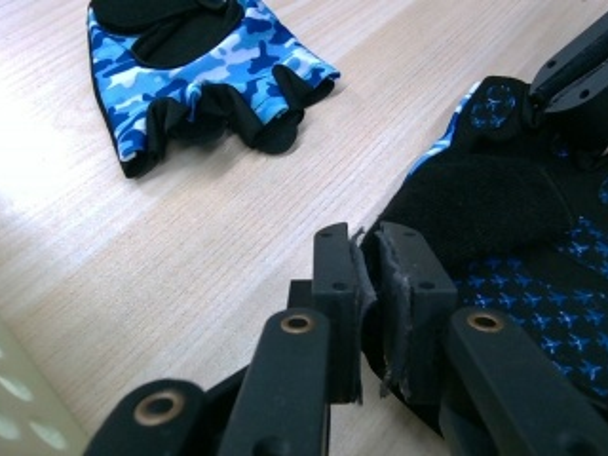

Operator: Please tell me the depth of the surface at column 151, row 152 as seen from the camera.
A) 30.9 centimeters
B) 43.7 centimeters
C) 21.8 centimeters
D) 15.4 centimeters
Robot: D
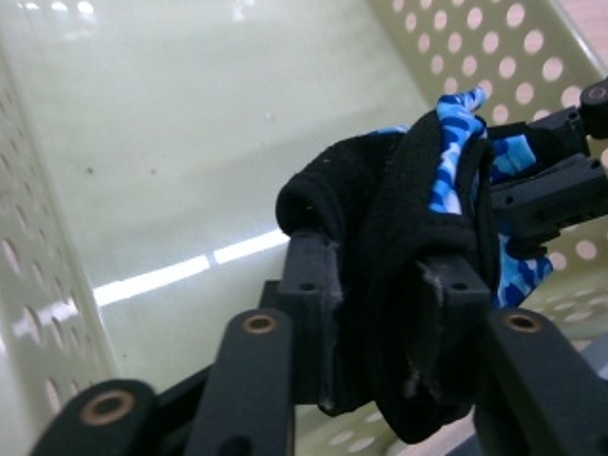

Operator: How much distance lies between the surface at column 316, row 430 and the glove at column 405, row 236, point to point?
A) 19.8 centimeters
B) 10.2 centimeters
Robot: B
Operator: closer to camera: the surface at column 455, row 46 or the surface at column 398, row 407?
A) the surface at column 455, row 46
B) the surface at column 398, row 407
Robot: B
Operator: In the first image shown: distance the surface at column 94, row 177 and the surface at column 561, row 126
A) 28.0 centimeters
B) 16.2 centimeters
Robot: B
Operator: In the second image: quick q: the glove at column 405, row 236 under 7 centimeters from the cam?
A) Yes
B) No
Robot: B
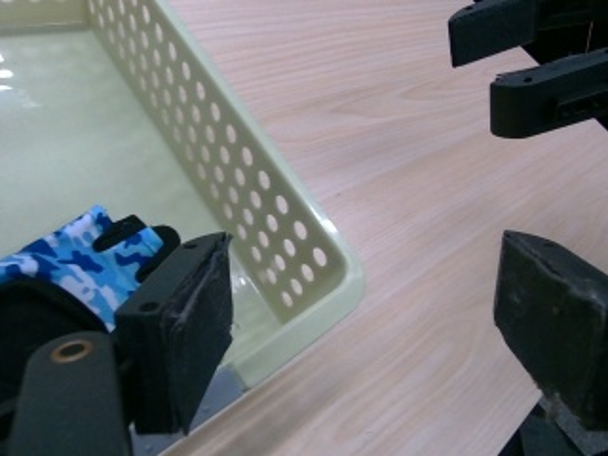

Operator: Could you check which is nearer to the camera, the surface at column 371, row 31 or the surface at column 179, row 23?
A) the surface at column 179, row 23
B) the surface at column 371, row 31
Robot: A
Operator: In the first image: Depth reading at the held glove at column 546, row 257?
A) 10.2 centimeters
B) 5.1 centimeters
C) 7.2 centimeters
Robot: A
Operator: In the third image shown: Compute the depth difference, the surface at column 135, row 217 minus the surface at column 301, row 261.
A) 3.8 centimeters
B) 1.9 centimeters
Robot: A
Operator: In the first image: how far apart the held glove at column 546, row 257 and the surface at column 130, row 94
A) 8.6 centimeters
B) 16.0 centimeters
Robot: B
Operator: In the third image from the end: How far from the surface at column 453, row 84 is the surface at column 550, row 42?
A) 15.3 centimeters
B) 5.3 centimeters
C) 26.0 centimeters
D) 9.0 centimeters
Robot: B
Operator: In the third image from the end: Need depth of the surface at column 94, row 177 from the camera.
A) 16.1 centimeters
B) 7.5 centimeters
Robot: A
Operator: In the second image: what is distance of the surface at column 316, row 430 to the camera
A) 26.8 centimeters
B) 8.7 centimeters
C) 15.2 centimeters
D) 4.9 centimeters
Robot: C
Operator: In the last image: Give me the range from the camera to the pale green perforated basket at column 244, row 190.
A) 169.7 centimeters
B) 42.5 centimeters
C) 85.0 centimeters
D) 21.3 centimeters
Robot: D
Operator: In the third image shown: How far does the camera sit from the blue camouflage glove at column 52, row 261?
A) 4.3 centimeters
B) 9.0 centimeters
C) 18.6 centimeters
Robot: C
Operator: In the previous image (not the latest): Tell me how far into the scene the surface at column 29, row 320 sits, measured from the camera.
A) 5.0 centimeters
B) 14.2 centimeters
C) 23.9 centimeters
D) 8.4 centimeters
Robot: D
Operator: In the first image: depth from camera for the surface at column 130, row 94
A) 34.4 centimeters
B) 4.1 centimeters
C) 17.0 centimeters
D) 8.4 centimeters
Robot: C
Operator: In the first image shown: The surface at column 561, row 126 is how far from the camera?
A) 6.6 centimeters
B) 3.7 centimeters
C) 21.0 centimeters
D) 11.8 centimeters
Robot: D
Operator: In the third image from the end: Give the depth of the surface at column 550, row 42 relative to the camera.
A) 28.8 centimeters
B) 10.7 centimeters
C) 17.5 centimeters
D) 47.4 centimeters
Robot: C
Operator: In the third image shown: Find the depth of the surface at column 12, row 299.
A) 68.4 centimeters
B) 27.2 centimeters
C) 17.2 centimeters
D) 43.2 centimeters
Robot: C
